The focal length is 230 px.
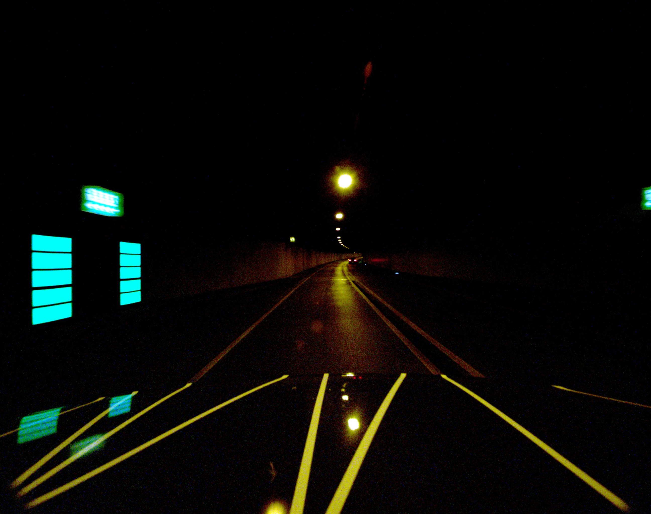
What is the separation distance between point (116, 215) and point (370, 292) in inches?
351

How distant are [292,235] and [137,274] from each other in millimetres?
13100

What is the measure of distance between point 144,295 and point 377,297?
7.90 m

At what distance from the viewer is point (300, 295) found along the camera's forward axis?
10573 mm

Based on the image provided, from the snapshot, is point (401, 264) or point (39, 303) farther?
point (401, 264)

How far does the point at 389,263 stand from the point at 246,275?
17624 mm

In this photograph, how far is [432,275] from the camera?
15150 mm

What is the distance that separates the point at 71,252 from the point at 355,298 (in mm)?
8002

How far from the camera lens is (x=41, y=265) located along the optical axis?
448 cm

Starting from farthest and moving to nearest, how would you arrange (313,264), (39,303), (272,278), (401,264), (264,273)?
(313,264) → (401,264) → (272,278) → (264,273) → (39,303)

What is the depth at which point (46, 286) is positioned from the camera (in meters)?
4.60

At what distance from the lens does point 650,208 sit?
5804 millimetres

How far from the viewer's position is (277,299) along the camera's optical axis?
9652 mm

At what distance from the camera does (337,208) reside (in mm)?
15103

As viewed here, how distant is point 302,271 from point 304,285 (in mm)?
10393

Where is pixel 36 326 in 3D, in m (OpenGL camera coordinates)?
(-5.63, -1.30, -4.43)

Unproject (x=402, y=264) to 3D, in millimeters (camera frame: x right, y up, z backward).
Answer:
(6835, -404, -20618)

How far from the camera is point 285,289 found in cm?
1226

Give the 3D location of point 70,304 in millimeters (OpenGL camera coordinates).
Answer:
(-5679, -993, -5066)

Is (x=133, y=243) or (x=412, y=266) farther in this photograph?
(x=412, y=266)

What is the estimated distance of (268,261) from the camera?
47.3 ft

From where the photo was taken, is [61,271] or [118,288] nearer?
[61,271]

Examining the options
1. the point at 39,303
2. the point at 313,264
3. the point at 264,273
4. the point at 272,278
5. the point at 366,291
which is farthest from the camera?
the point at 313,264
